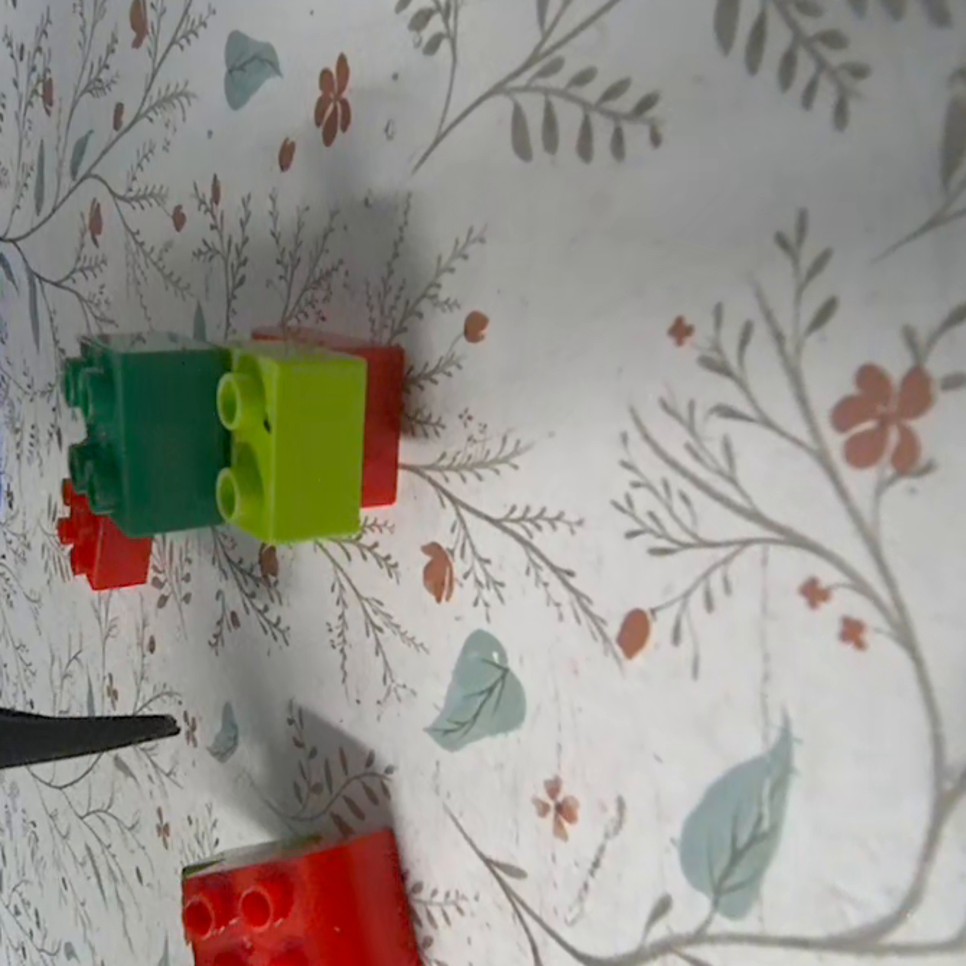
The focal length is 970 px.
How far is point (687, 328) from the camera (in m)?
0.141
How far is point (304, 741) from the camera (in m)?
0.254
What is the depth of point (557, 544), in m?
0.168
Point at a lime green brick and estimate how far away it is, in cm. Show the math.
Pixel: (291, 390)
Edge pixels: (231, 441), (362, 447)
Size in the image = √((362 - 231)² + (447 - 441)²) = 131 px
True size ≈ 2.4 cm
Depth = focal length × true size / size in the image = 970 × 2.4 / 131 = 17.8 cm
